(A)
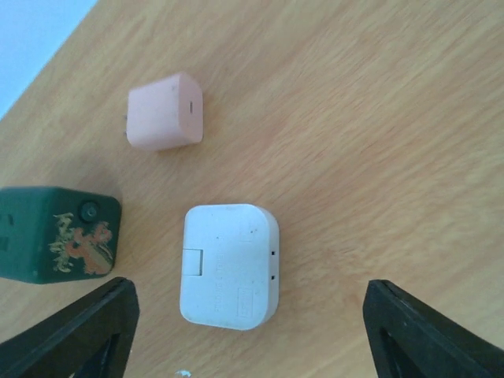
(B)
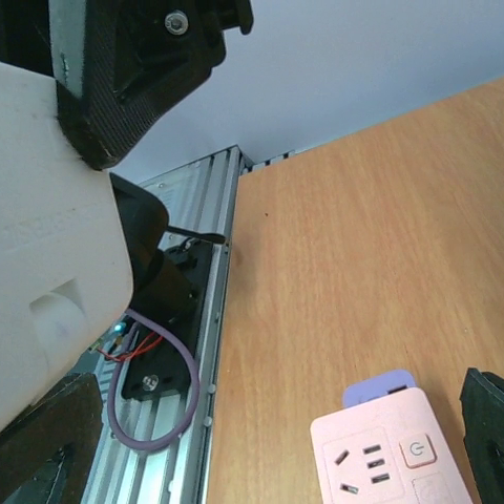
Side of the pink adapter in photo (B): right.
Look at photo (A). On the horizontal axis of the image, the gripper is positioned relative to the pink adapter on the right.
